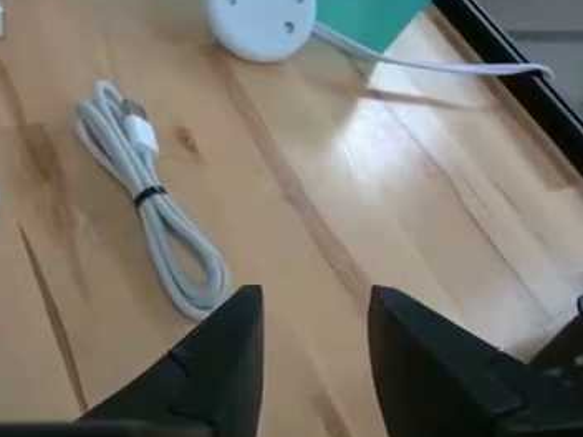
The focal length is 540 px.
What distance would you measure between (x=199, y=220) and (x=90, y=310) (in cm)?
6.3

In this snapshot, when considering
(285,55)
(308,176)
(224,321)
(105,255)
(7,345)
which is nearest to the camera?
(224,321)

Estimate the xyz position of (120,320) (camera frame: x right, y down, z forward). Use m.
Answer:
(-0.063, 0.037, 0.197)

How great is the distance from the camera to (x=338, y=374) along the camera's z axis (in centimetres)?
22.0

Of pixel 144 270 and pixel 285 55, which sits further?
pixel 285 55

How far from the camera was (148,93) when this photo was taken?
26.9 cm

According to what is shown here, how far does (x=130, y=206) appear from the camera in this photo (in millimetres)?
227

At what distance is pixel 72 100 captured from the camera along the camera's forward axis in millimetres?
247

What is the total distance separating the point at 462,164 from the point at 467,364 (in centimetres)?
28.5

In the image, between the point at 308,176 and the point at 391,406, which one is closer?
the point at 391,406

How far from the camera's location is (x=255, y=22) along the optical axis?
1.002 feet

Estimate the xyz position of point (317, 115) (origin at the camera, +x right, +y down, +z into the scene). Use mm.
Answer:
(14, -59, 312)

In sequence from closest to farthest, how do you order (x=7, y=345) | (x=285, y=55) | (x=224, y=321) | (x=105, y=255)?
(x=224, y=321) → (x=7, y=345) → (x=105, y=255) → (x=285, y=55)

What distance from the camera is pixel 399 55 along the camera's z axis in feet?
1.268

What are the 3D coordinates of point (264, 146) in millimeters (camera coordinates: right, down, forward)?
(-14, -37, 279)

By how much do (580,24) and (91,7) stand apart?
3354 mm

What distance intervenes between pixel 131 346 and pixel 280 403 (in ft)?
0.195

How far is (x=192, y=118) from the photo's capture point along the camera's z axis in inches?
10.67

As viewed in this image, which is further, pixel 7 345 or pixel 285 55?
pixel 285 55

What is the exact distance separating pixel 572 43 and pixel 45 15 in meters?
3.110

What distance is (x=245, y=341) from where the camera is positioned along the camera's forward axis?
0.260 feet

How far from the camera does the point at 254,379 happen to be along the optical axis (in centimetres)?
8.6

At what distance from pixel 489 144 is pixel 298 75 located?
13.8 cm
